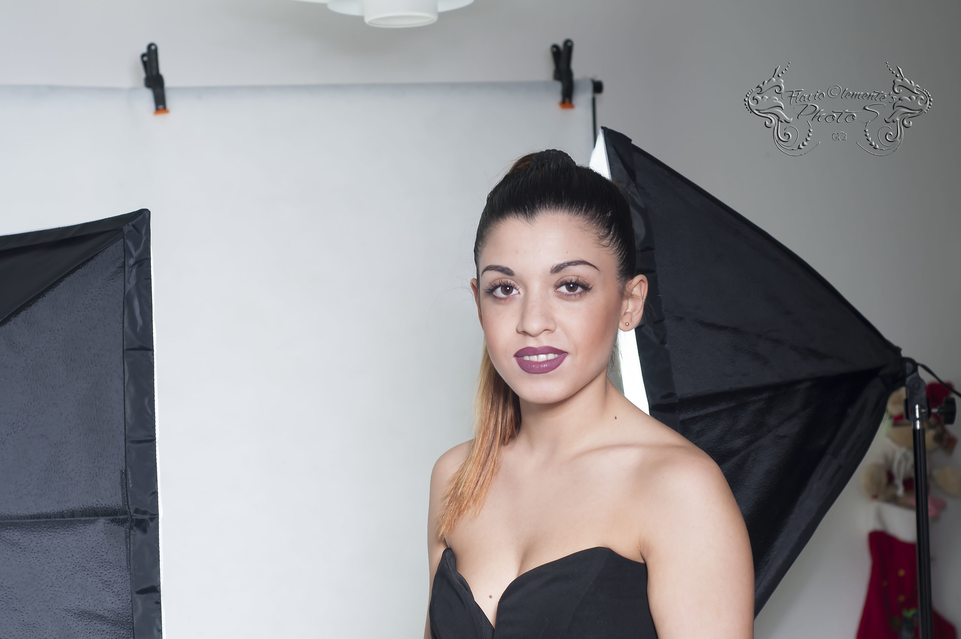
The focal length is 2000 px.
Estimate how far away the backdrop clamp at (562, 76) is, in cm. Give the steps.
Edges: (565, 39), (566, 108)
Actual size ≈ 12.4 cm
Apparent size = sqrt((566 - 565)^2 + (108 - 39)^2) = 69 px
Depth = focal length * actual size / apparent size = 2000 * 12.4 / 69 = 359.4 cm
